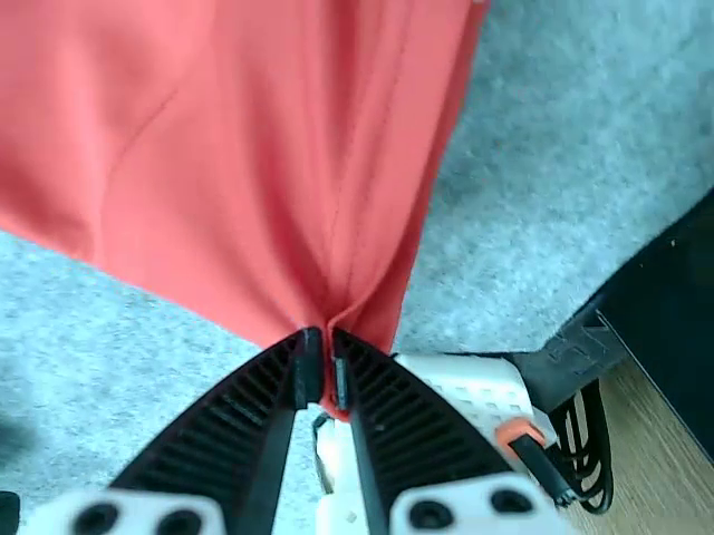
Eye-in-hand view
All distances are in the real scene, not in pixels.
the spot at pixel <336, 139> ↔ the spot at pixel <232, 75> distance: 39 millimeters.
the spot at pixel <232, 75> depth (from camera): 164 millimeters.
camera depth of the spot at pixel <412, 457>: 87 millimeters.
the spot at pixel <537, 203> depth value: 198 millimeters.
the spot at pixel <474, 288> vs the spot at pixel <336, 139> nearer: The spot at pixel <336, 139>.
